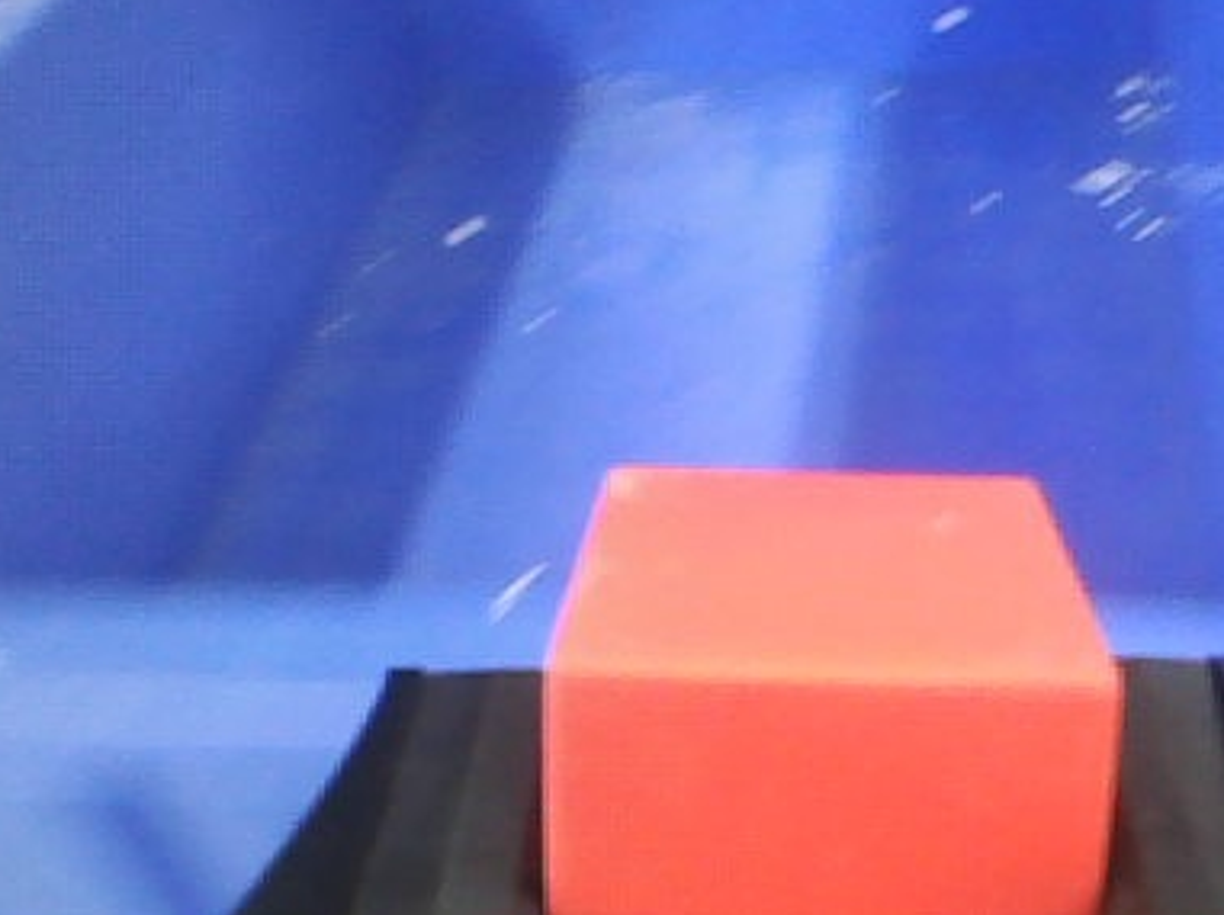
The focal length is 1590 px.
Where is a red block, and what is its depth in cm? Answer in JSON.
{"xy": [827, 842], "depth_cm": 9.3}
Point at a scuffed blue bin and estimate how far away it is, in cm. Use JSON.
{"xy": [750, 239], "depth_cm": 61.2}
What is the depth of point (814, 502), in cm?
11.1
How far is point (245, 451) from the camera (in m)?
0.533
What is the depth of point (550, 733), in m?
0.092
